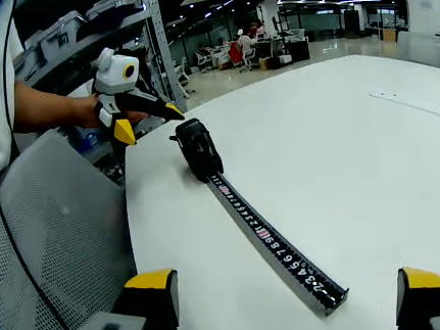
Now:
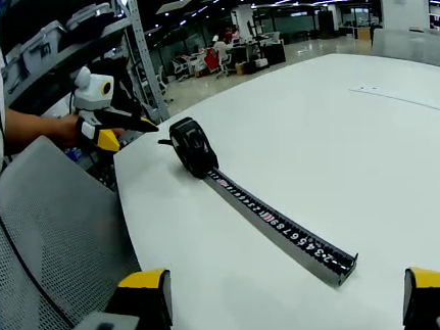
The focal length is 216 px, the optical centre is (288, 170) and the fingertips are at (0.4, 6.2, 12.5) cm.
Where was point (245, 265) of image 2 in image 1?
[236, 281]
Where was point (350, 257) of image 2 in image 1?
[341, 290]
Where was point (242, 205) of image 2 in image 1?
[239, 217]
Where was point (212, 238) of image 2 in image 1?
[208, 248]
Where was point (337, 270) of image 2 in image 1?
[325, 301]
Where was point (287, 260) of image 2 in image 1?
[278, 282]
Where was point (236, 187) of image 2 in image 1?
[237, 196]
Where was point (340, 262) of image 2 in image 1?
[330, 293]
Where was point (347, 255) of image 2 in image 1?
[338, 287]
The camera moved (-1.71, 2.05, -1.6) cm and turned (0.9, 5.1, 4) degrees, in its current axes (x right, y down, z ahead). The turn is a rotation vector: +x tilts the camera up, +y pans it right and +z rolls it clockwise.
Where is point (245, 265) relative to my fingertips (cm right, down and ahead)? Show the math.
In image 1: (236, 281)
Lens distortion: too large to triangulate
Depth ≈ 19.1 cm
Right of the camera ≈ -4.2 cm
Down from the camera ≈ 9.1 cm
From the fingertips = (right, down, depth) − fingertips = (-4.2, 9.1, 19.1) − (0.4, 6.2, 12.5) = (-4.6, 2.9, 6.6) cm
Is that point where the fingertips would close? no
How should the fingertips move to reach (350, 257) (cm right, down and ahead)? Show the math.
In image 1: (341, 290)
Lens distortion: too large to triangulate
Depth ≈ 16.5 cm
Right of the camera ≈ 5.2 cm
Down from the camera ≈ 7.3 cm
From the fingertips = (right, down, depth) − fingertips = (5.2, 7.3, 16.5) − (0.4, 6.2, 12.5) = (4.8, 1.1, 4.0) cm
Is that point where the fingertips would close? no
